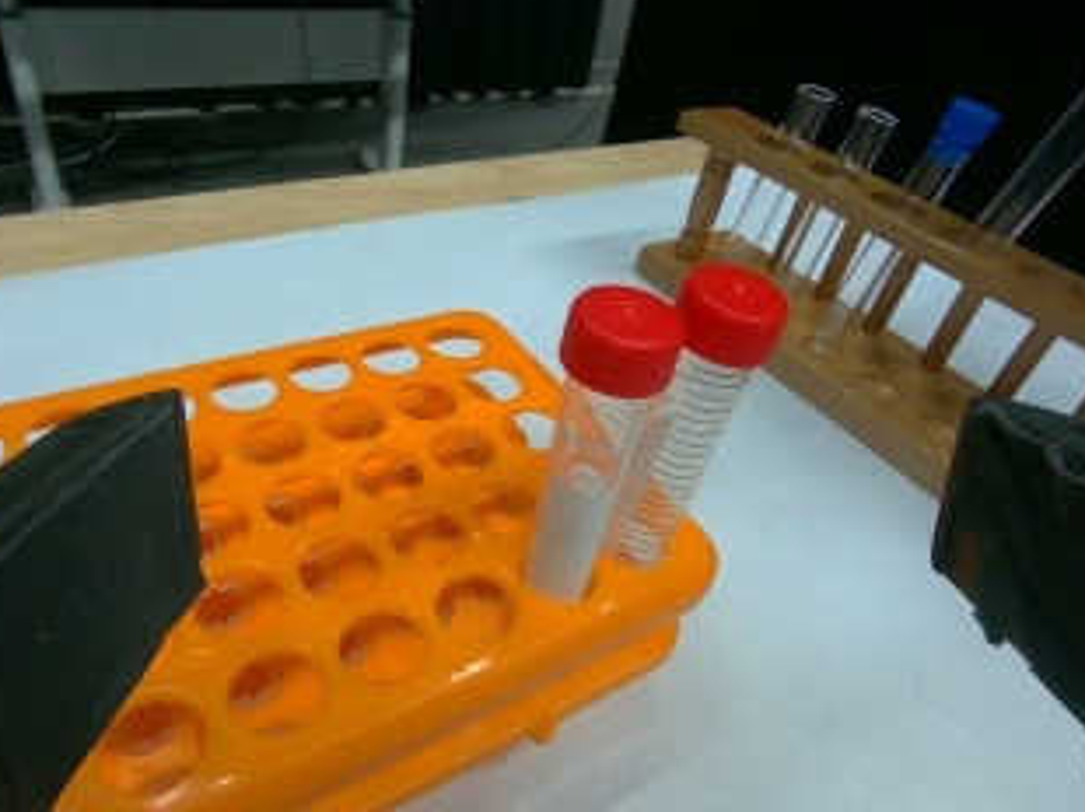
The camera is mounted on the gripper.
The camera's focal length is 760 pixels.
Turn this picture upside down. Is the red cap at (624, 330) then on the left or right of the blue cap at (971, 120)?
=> right
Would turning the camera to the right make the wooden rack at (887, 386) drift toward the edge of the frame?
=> no
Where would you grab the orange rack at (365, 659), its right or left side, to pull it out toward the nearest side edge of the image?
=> left
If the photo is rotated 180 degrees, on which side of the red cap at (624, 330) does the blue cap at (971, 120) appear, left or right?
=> left
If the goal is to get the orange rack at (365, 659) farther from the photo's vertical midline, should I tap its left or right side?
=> right
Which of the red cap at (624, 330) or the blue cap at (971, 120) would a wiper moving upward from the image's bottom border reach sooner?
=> the red cap
